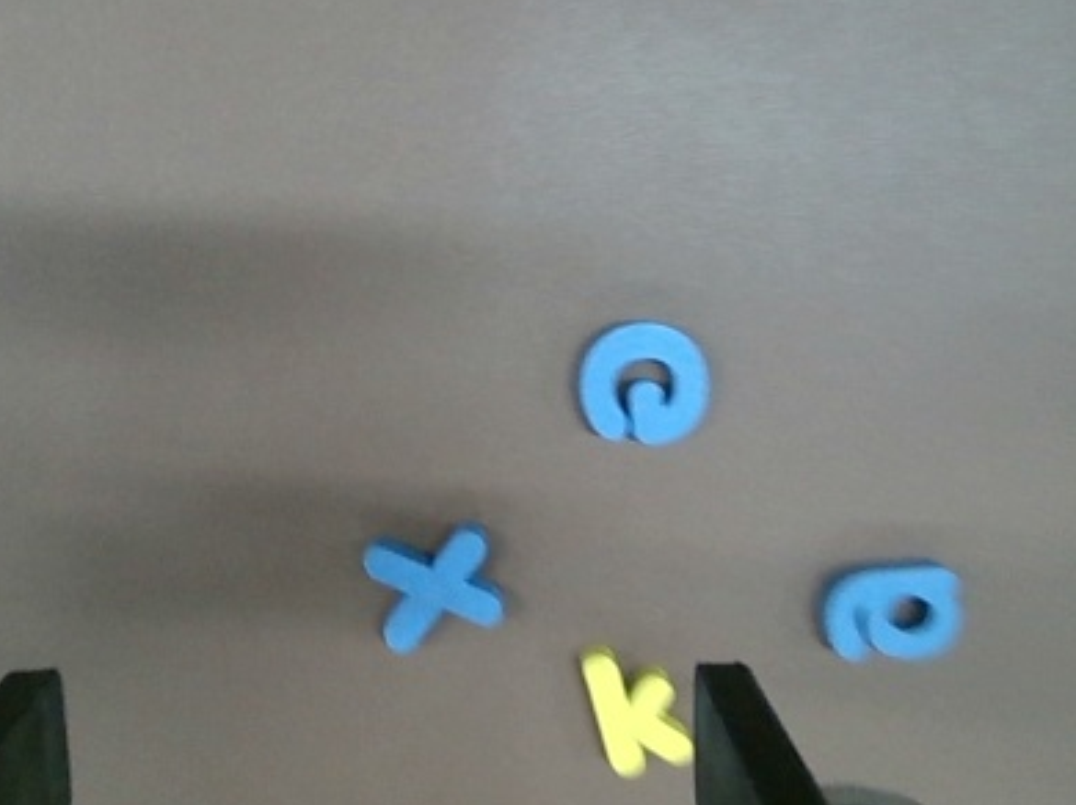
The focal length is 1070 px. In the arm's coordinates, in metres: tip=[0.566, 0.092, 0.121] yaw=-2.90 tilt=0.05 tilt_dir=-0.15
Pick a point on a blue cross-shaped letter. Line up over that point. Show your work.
Blue cross-shaped letter: at (437, 583)
Going straight down, the gripper lands at: (425, 484)
Error right in the picture: about 0.003 m
Error up in the picture: about -0.024 m
Picture right, in the arm's axes = (cos(yaw), sin(yaw)) = (cos(-2.90), sin(-2.90)) = (-0.971, -0.239)
Picture up, in the arm's axes = (-sin(yaw), cos(yaw)) = (0.239, -0.971)
Move = error right * picture right + error up * picture up = 0.003 * (-0.971, -0.239) + (-0.024) * (0.239, -0.971) = (-0.009, 0.023) m
Target = tip + move = (0.566, 0.092) + (-0.009, 0.023) = (0.557, 0.115) m
Distance to move = sqrt((-0.009)^2 + 0.023^2) = 0.025 m
Already lined up (within 0.02 m)? 0.025 >= 0.02, so no
